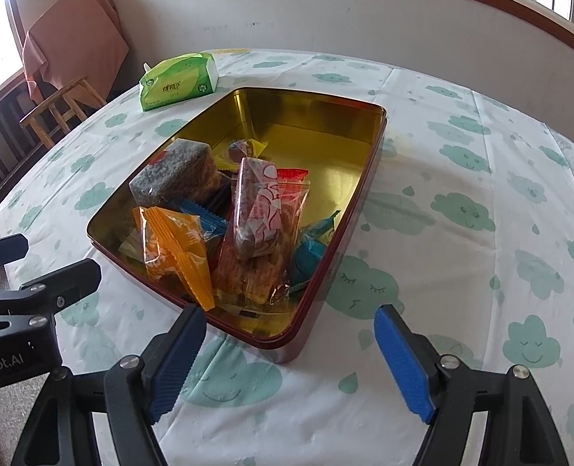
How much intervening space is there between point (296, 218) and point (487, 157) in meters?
0.266

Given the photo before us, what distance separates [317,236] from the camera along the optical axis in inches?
6.58

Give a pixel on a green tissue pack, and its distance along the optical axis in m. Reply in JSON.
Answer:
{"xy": [179, 80], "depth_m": 0.367}

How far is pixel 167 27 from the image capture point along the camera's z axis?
1309mm

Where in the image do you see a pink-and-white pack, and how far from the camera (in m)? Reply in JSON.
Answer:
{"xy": [257, 206], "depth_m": 0.142}

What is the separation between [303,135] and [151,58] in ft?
6.819

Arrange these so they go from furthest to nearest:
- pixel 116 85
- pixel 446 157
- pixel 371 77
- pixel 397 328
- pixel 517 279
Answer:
pixel 116 85 → pixel 371 77 → pixel 446 157 → pixel 517 279 → pixel 397 328

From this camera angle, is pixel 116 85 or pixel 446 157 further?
pixel 116 85

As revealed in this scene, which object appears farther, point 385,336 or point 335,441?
point 335,441

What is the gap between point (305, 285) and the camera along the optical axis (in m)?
0.161

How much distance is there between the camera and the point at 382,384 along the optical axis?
0.137 m

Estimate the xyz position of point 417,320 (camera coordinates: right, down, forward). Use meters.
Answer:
(0.086, 0.058, 0.158)

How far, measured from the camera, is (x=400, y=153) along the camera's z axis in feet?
0.865

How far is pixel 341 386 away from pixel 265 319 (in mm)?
61

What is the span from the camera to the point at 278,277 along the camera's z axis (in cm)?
15.9

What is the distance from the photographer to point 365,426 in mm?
122

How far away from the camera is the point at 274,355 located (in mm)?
136

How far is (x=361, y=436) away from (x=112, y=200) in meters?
0.241

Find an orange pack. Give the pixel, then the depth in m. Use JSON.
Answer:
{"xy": [173, 252], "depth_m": 0.134}

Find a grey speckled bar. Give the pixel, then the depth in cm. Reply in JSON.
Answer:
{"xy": [175, 177], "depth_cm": 17.2}

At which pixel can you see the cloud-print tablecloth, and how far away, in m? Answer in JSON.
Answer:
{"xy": [492, 214], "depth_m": 0.204}

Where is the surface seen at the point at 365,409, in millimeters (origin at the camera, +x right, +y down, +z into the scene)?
(46, 103, 129)
